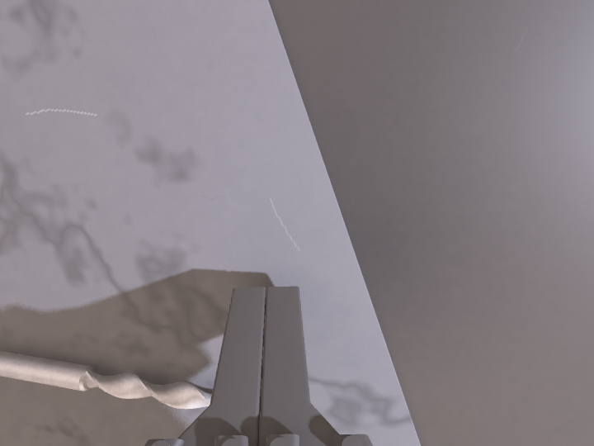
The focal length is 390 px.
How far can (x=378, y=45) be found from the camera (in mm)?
100

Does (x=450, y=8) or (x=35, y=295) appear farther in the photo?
(x=35, y=295)

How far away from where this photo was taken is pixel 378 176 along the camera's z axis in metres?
0.11

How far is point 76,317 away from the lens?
0.15 m

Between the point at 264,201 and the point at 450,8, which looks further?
the point at 264,201

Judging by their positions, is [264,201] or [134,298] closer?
[264,201]

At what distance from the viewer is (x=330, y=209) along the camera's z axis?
4.55 inches

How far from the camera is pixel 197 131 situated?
0.12 metres

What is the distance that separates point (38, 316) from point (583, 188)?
0.19 m

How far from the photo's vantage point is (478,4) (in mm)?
92

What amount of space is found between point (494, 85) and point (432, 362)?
85 mm

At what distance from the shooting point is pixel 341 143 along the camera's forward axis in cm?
11.0

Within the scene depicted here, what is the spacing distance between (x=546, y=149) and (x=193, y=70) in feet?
0.31

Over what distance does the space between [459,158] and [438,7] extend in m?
0.04

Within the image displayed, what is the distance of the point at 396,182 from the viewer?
0.363 ft

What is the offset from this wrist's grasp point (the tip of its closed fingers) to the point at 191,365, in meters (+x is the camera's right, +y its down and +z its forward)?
(-0.031, 0.029, 0.027)

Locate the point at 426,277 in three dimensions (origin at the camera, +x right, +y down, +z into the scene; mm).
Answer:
(39, 16, 118)

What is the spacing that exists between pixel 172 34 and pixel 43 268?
10.0 cm

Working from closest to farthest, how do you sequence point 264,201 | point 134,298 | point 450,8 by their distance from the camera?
point 450,8
point 264,201
point 134,298

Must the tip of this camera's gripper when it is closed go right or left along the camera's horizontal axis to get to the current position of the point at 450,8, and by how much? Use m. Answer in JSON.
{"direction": "right", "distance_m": 0.045}

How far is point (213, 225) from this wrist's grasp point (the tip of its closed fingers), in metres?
0.03

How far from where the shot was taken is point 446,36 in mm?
96

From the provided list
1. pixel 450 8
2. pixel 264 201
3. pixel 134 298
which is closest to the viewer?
pixel 450 8

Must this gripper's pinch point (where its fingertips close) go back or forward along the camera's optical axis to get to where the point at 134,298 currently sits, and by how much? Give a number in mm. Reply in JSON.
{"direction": "forward", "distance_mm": 22}

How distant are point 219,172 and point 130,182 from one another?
0.102ft

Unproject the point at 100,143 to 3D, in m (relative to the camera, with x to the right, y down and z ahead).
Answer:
(-0.062, -0.025, 0.124)

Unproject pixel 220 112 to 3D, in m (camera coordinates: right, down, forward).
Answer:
(-0.022, -0.031, 0.113)
